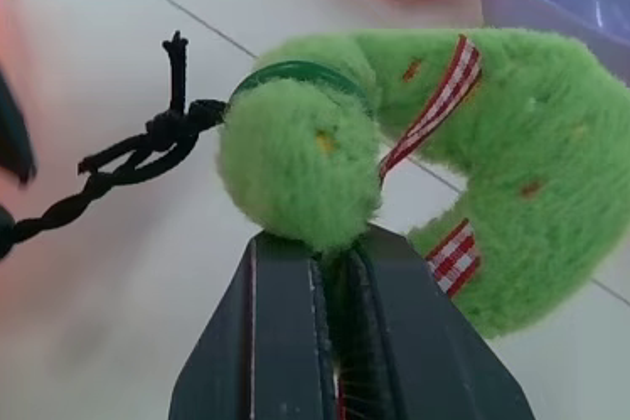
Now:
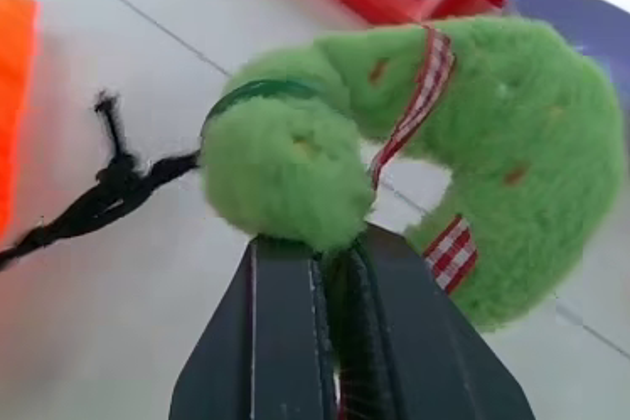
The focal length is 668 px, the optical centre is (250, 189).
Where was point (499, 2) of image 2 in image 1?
out of view
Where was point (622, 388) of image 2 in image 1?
[614, 327]
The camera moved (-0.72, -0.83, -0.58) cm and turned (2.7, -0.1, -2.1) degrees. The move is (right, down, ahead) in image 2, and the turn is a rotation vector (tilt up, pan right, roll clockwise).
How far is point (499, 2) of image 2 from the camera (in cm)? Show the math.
Match in image 1: out of view, so can't triangulate
Depth by eye ≈ 49.7 cm
